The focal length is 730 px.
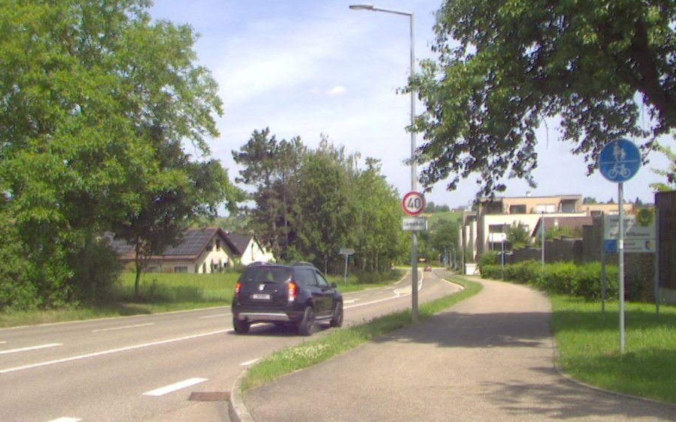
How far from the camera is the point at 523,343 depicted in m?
12.7

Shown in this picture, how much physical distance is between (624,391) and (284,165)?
2495 inches

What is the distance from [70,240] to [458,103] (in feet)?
49.1

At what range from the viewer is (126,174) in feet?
72.1

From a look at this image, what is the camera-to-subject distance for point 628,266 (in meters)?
26.4

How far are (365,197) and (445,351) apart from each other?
64117mm

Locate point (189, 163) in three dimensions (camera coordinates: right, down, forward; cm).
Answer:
(-577, -177, 2803)

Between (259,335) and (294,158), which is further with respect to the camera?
(294,158)

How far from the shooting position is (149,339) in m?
15.0

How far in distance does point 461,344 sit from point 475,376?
434 cm

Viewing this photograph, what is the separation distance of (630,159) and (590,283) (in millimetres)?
16140

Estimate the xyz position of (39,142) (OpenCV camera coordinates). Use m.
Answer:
(-9.10, -2.01, 21.89)

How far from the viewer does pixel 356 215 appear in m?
71.3

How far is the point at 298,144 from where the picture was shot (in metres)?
76.2

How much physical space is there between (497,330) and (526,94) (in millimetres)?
5919

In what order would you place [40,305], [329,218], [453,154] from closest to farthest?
[453,154], [40,305], [329,218]

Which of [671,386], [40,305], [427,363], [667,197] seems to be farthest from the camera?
[667,197]

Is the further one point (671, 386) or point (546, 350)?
point (546, 350)

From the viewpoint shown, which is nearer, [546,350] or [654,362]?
[654,362]

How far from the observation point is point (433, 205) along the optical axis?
18.4 m

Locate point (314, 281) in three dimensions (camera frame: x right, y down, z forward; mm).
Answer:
(-602, 1652, 17490)

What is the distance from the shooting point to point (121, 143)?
2183cm

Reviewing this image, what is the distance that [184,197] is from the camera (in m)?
27.8
